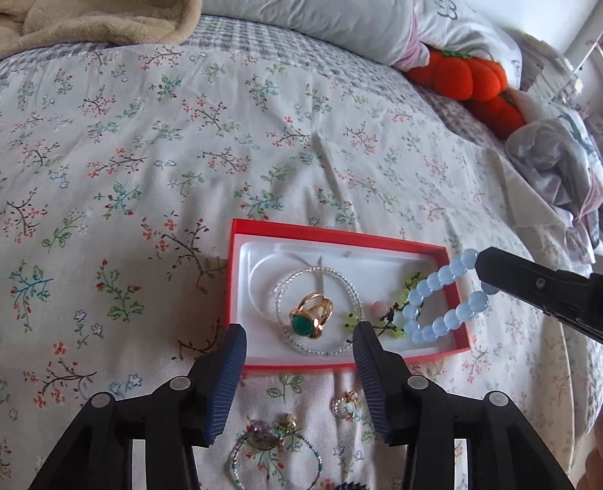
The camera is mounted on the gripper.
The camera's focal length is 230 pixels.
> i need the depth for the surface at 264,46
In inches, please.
14.4 in
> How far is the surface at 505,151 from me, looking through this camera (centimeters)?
56.3 cm
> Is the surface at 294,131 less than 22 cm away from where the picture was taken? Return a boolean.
false
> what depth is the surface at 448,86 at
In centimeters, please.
59.6 cm
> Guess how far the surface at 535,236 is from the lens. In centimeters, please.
41.0 cm
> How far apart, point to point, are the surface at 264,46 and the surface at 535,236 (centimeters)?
62.4 cm
